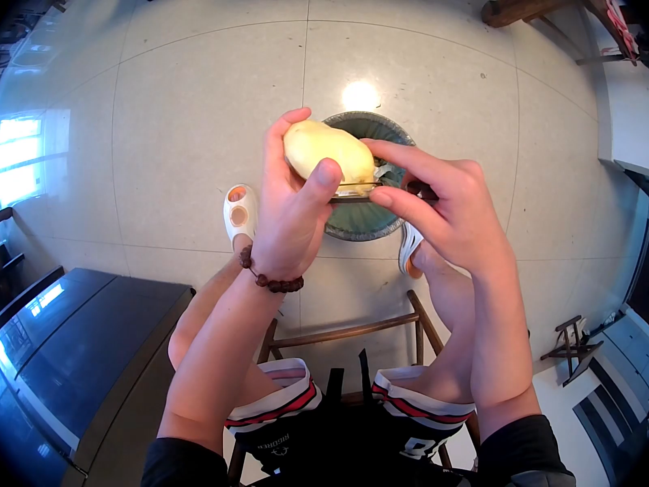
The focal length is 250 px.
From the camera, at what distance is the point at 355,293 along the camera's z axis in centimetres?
87.5

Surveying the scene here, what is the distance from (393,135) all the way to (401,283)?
0.556 m

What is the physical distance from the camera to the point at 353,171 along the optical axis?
0.590ft

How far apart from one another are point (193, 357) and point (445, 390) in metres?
0.367

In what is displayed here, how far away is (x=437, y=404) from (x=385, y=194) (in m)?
0.369

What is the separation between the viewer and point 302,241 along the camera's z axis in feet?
0.616

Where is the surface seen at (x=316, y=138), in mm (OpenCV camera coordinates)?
(-7, -83, 186)

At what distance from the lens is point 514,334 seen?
198 mm

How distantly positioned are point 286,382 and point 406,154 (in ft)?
1.783

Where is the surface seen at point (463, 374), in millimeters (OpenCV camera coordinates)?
(210, 201, 297)

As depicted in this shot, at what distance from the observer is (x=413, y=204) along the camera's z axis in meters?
0.177

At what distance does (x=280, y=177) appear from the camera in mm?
204

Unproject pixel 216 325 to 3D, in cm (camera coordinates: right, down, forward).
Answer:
(-10.5, 8.0, 21.6)

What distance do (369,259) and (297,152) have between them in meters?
0.676

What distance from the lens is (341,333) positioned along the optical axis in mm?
770

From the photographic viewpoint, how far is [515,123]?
0.630 metres

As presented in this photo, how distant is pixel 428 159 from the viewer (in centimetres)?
16.7
